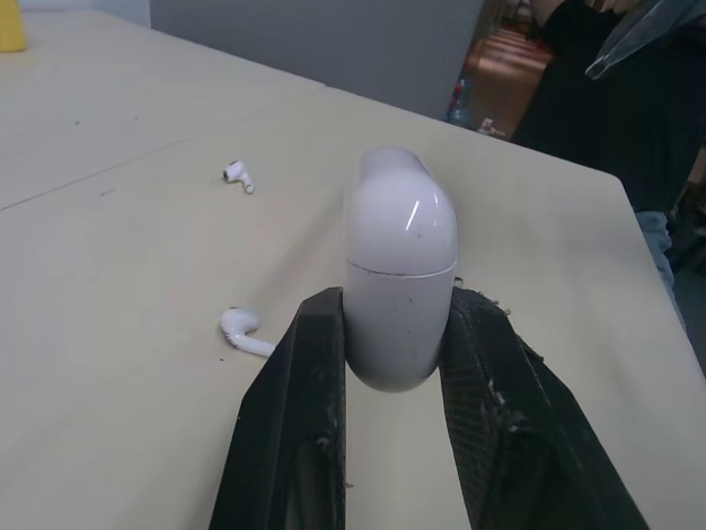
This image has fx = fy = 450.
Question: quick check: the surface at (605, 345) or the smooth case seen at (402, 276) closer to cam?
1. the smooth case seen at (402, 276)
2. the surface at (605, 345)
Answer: 1.

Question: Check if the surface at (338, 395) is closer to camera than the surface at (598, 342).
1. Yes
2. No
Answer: 1.

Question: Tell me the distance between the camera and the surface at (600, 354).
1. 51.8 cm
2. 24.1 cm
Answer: 2.

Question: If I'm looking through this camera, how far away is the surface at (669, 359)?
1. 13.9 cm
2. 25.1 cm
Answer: 2.

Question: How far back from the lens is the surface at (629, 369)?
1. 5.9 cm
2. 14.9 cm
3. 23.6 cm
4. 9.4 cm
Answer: 3.

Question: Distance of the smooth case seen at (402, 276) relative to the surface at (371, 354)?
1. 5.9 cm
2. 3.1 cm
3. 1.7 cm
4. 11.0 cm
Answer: 3.

